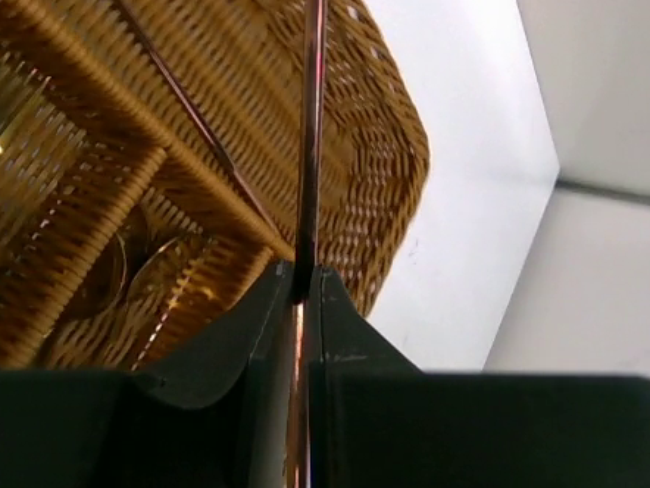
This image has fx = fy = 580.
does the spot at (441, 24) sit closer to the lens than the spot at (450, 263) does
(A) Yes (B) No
A

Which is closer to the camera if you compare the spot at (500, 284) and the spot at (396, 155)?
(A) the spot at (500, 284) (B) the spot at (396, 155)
B

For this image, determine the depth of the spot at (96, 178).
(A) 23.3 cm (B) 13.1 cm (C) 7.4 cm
A

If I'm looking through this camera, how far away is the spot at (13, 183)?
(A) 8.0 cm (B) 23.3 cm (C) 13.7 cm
B

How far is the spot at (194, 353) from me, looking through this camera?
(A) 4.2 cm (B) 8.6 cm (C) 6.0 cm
B

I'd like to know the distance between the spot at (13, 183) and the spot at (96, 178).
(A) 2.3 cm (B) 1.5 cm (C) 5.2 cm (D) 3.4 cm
D

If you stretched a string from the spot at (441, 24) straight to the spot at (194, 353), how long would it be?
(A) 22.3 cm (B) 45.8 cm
B

